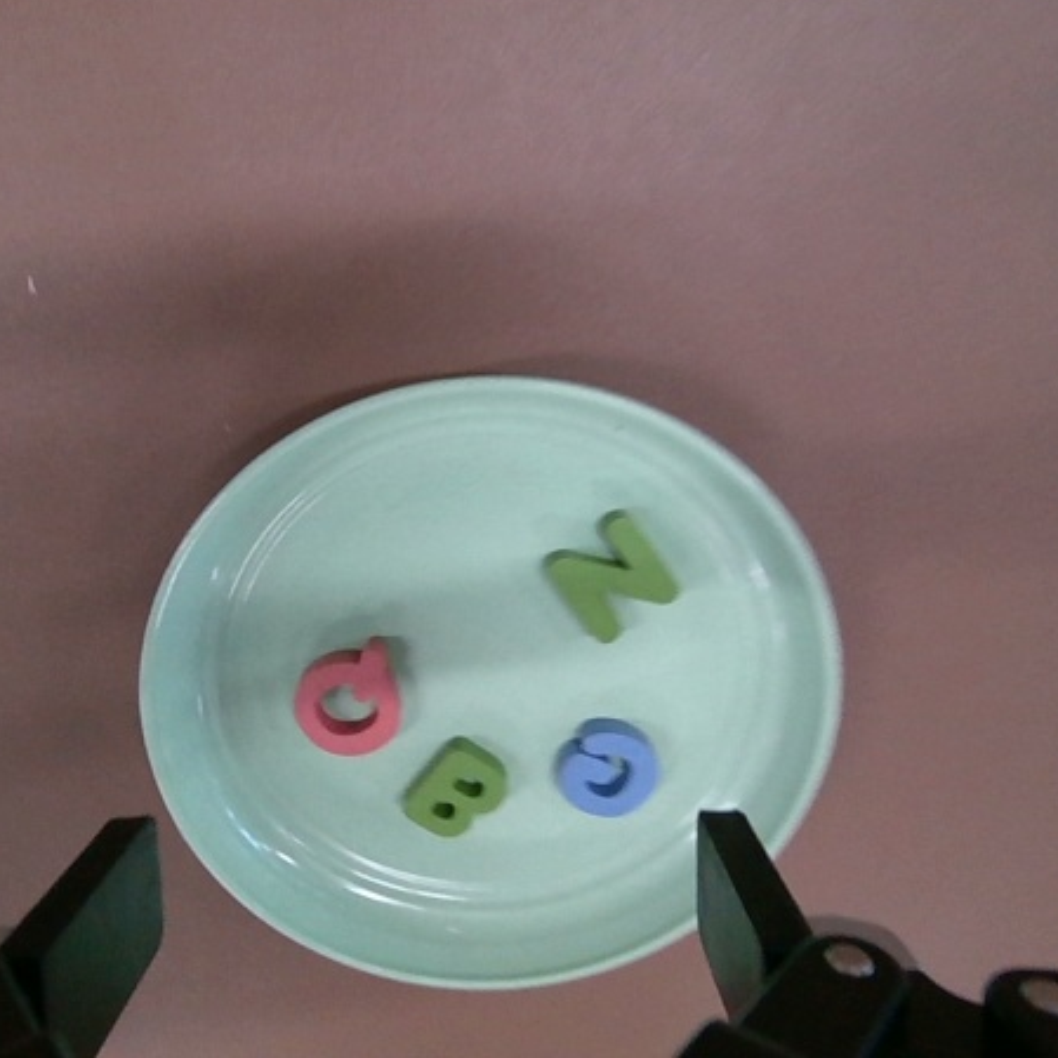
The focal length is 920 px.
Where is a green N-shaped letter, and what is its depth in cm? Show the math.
Position in the image: (637, 573)
Endpoints: (571, 606), (652, 548)
Apparent span = √((652 − 571)² + (606 − 548)²) = 100 px
Physical span ≈ 2.9 cm
Depth = focal length × physical span / apparent span = 920 × 2.9 / 100 = 26.7 cm
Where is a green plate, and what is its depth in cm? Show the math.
Position in the image: (401, 521)
Endpoints: (142, 682), (840, 682)
Apparent span = 840 − 142 = 698 px
Physical span ≈ 19.5 cm
Depth = focal length × physical span / apparent span = 920 × 19.5 / 698 = 25.7 cm
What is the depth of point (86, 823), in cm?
29.9
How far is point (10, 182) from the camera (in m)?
0.236
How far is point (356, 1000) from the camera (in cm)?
32.6
